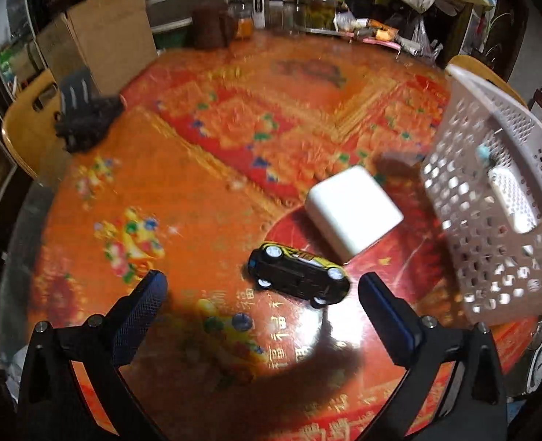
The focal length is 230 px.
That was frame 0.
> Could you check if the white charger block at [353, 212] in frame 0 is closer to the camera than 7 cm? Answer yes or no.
no
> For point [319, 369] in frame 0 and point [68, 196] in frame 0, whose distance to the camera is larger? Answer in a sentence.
I think point [68, 196] in frame 0.
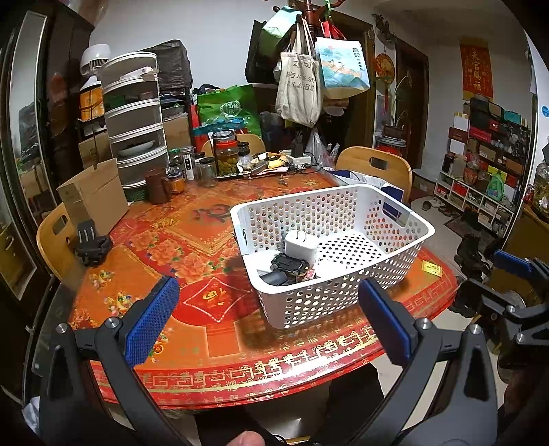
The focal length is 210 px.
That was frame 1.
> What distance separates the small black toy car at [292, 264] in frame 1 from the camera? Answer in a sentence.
The camera is 34.1 cm from the small black toy car at [292, 264] in frame 1.
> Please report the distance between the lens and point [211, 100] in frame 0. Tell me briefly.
About 26.6 cm from the camera.
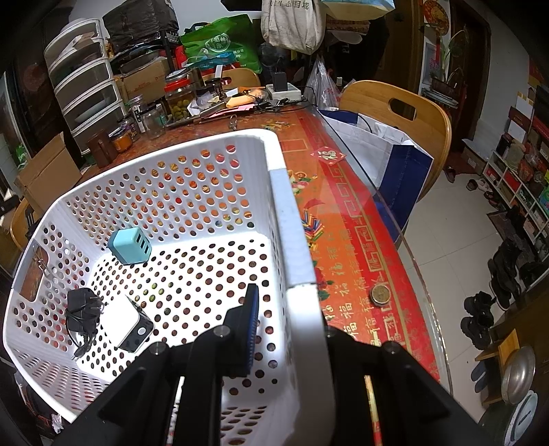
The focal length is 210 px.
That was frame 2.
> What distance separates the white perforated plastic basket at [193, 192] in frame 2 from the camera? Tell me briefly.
19.5 cm from the camera.
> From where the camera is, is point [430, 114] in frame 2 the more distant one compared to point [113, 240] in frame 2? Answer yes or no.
yes
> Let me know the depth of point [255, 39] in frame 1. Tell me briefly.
Approximately 80.2 cm.
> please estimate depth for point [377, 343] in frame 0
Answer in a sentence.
Point [377, 343] in frame 0 sits about 13.6 cm away.
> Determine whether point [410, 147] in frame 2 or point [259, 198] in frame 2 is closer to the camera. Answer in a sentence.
That's point [259, 198] in frame 2.
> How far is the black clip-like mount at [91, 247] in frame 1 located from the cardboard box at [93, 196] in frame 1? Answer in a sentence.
I'd say 15.9 cm.
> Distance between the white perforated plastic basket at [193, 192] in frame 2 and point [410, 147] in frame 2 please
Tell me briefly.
About 46.6 cm apart.
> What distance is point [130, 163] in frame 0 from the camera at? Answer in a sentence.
I'd say 21.2 cm.
